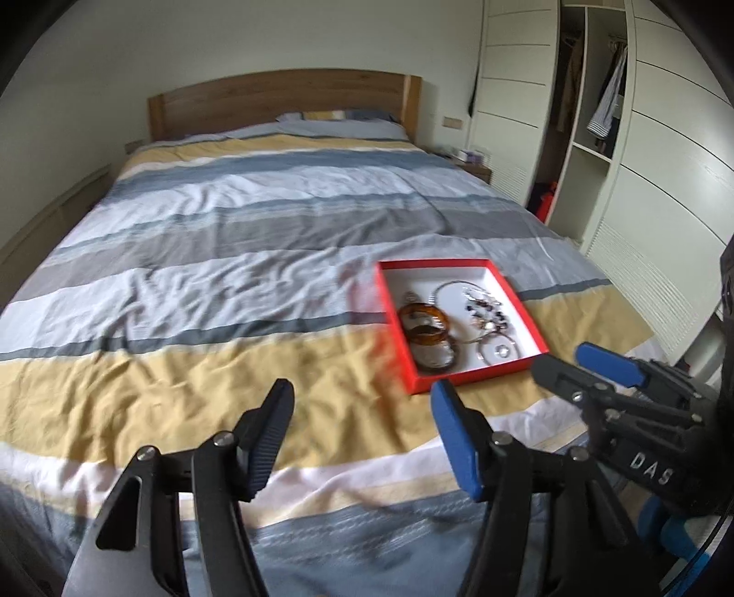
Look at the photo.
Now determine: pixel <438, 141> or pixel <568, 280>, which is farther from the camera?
pixel <438, 141>
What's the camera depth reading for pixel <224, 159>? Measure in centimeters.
106.0
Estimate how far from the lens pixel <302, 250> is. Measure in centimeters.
50.0
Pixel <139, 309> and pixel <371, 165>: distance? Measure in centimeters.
94.0
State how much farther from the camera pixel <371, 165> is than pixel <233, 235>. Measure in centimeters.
46.8
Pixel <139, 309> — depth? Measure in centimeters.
35.2
